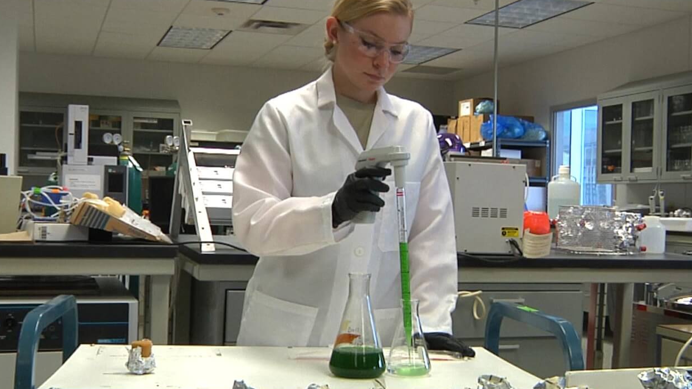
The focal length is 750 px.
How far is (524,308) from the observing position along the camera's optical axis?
1400 millimetres

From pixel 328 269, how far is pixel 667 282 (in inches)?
65.8

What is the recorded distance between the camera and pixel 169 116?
7.81 meters

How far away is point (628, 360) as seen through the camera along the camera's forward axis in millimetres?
2561

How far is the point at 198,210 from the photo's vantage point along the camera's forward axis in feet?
8.50

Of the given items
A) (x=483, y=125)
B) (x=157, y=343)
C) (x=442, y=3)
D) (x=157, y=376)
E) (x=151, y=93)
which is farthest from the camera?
(x=151, y=93)

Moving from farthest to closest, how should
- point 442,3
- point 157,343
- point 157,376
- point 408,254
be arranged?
point 442,3, point 157,343, point 408,254, point 157,376

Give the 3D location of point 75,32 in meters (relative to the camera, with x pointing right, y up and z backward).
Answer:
(-2.42, 1.45, -6.67)

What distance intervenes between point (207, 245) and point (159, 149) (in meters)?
5.70

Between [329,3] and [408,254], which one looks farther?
[329,3]

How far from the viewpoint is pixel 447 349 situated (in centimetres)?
131

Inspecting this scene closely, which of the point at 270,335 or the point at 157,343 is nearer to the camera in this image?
the point at 270,335

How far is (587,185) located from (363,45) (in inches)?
242

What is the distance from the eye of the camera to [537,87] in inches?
295

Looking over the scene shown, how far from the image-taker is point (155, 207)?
11.8 ft

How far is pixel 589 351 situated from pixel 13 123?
324 centimetres

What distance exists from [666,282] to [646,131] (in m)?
3.49

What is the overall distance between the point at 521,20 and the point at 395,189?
16.3 ft

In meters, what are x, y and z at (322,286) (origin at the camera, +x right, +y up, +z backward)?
(-0.05, -0.18, -1.47)

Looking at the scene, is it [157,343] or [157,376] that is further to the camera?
[157,343]

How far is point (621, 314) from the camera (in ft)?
8.77

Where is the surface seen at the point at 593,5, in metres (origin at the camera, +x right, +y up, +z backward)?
(1.77, 1.35, -5.37)

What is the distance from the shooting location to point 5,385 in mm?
2002
